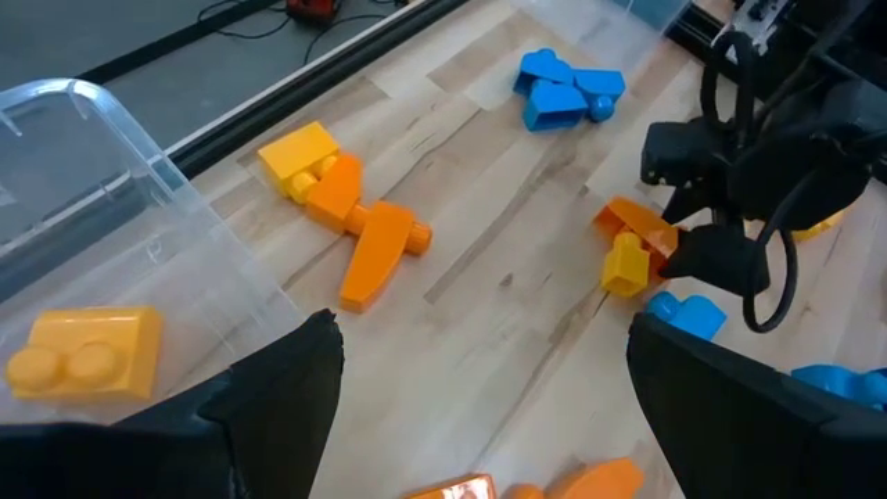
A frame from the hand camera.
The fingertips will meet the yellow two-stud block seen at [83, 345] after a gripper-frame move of 25 centimeters left, 10 centimeters down and 15 centimeters forward.
